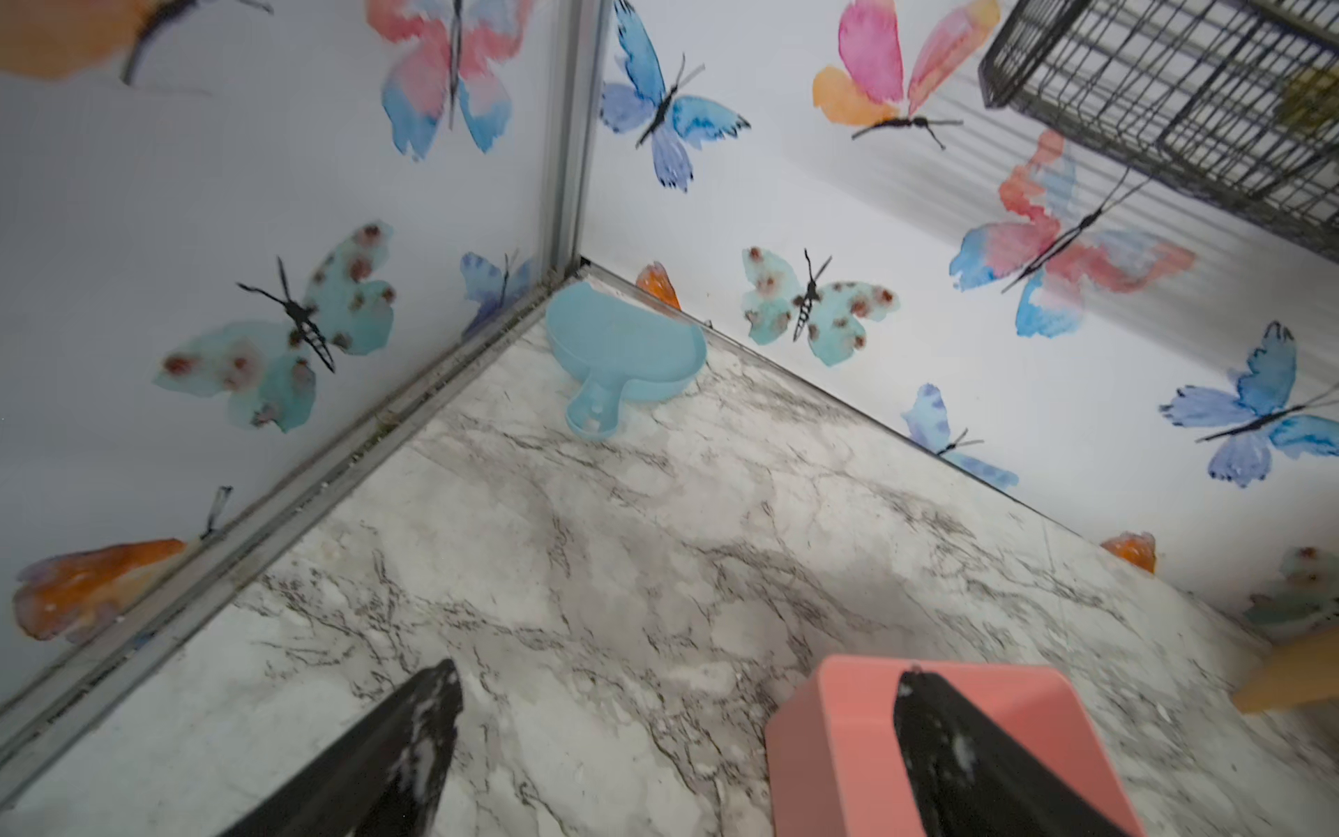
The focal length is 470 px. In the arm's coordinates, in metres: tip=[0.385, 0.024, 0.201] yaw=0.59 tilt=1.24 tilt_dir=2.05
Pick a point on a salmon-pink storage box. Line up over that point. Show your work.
Salmon-pink storage box: pixel (816, 754)
Going straight down, the gripper lands at: (562, 814)
Error right in the image ≈ 0.103 m
Error up in the image ≈ 0.017 m
Image right, in the arm's axes = (cos(yaw), sin(yaw)) = (cos(0.59), sin(0.59)) = (0.831, 0.556)
Image up, in the arm's axes = (-sin(yaw), cos(yaw)) = (-0.556, 0.831)
Move = error right × image right + error up × image up = 0.103 × (0.831, 0.556) + 0.017 × (-0.556, 0.831) = (0.076, 0.071) m
New position = tip + move = (0.385, 0.024) + (0.076, 0.071) = (0.461, 0.095) m
Distance to move = √(0.076² + 0.071²) = 0.104 m
Lined up to begin with (within 0.02 m)? 0.104 ≥ 0.02, so no
